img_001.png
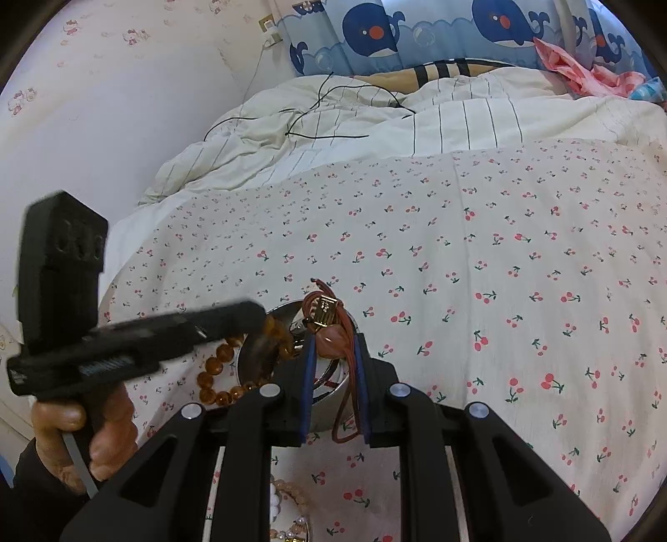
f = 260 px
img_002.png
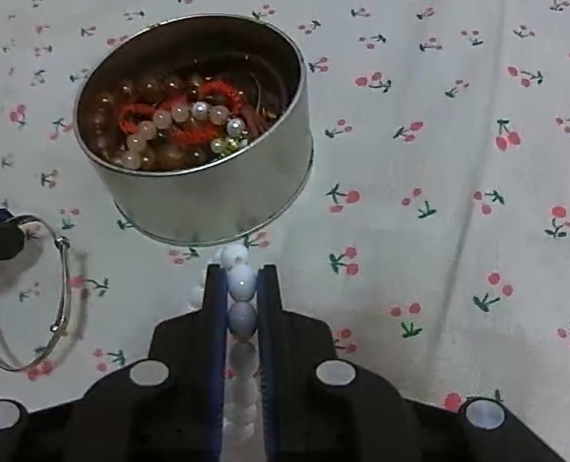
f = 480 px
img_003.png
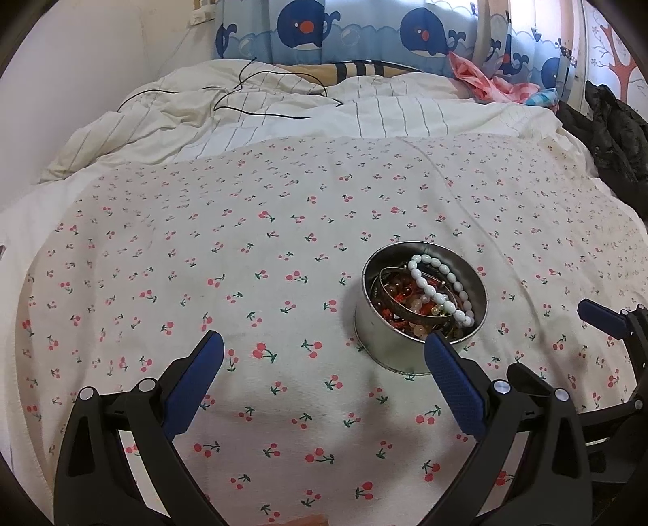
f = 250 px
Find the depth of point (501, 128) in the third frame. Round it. 47 cm.
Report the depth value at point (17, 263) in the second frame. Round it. 21 cm.
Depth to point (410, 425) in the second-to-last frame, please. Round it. 7 cm.
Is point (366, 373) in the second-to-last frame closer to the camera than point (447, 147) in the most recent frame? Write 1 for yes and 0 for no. 1
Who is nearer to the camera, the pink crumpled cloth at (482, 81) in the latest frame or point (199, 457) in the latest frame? Point (199, 457) in the latest frame.
